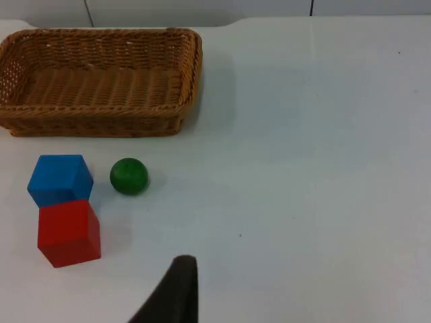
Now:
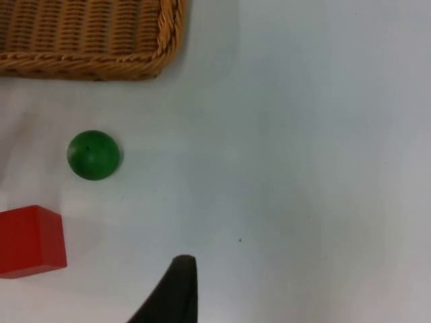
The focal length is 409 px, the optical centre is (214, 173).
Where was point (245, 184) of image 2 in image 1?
[244, 198]
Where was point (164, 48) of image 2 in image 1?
[184, 101]
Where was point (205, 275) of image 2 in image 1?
[213, 261]
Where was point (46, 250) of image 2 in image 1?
[90, 232]
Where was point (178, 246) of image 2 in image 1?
[192, 241]
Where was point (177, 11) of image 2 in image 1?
[193, 83]
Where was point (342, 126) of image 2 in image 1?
[317, 159]
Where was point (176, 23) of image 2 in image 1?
[193, 88]
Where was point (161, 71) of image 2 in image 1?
[181, 126]
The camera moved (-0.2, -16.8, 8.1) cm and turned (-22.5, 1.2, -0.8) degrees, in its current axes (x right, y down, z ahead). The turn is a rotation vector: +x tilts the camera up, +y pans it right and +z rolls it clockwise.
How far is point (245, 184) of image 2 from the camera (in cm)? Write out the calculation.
Same point in image 1: (244, 198)
Lens distortion: small
With the camera's turn undone = (244, 198) rotated by (22.5, -1.2, 0.8) degrees = (238, 33)
Parallax in y = 33 − 184 = -151 px
Pixels from centre = 33 − 173 = -140 px
Depth = (focal length × move down − pixels from centre × move ahead) ÷ parallax = (409 × (-16.8) − (-140) × 8.1) ÷ (-151) = (-6871.2 − (-1134)) ÷ (-151) = -5737.2 ÷ (-151) = 38.0 cm
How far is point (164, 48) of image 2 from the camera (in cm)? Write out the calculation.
Same point in image 1: (184, 101)
Lens distortion: small
With the camera's turn undone = (184, 101) rotated by (22.5, -1.2, 0.8) degrees = (172, -88)
Parallax in y = -88 − 48 = -136 px
Pixels from centre = -88 − 173 = -261 px
Depth = (focal length × move down − pixels from centre × move ahead) ÷ parallax = (409 × (-16.8) − (-261) × 8.1) ÷ (-136) = (-6871.2 − (-2114.1)) ÷ (-136) = -4757.1 ÷ (-136) = 35.0 cm
